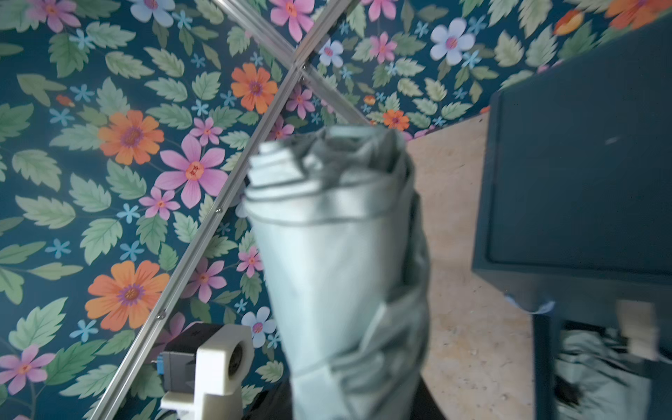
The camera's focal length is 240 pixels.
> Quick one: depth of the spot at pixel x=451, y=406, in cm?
7.8 cm
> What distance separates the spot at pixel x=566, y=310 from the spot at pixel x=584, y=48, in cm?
48.0 cm
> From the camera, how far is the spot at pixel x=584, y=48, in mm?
431 mm
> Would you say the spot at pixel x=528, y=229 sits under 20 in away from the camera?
Yes
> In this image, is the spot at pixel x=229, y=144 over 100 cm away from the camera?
No
